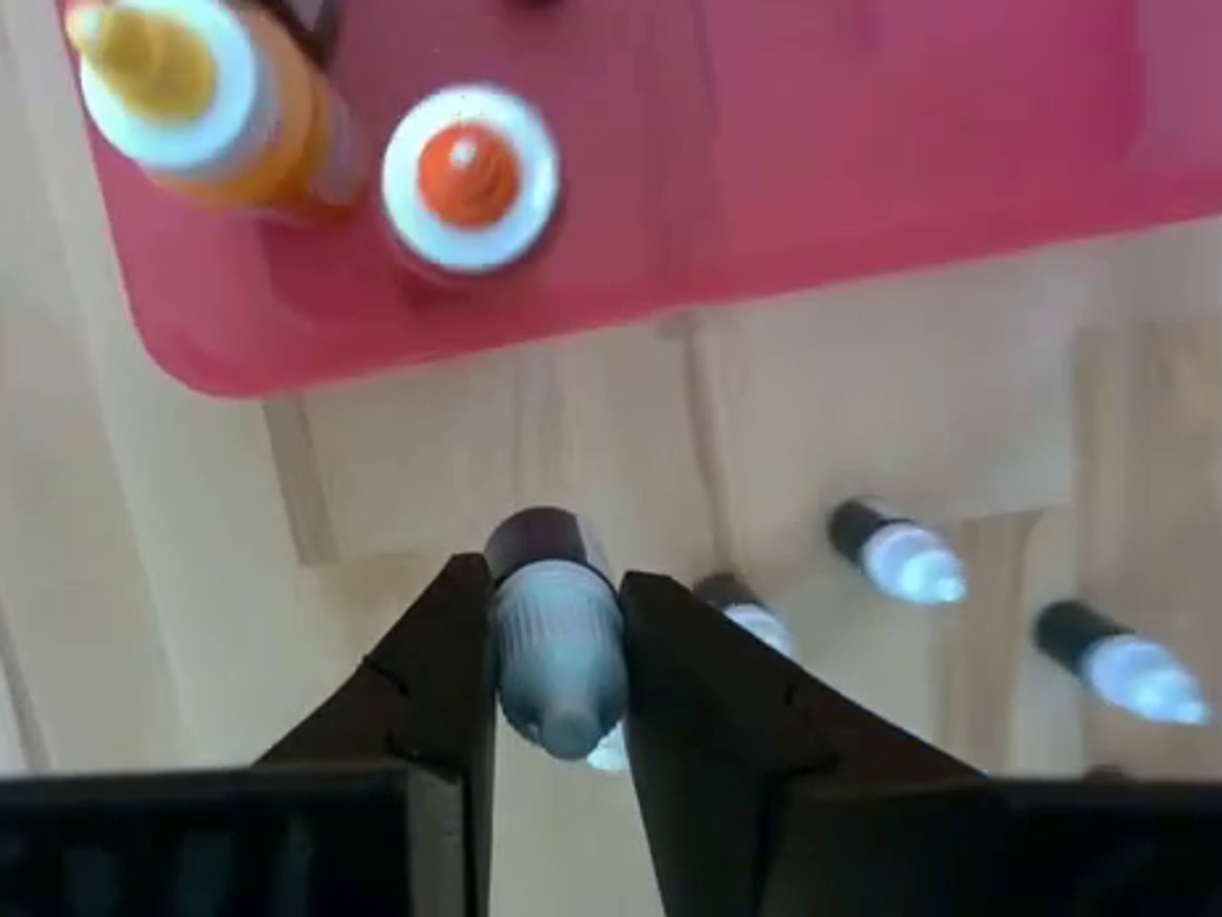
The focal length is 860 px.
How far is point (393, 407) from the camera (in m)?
0.234
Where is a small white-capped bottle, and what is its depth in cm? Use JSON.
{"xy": [899, 552], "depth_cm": 20.5}
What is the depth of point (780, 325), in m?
0.229
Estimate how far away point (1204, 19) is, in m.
0.213
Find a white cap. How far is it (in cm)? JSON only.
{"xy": [562, 617], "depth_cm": 9.0}
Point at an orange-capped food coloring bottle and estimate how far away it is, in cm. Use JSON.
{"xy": [214, 109], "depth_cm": 12.6}
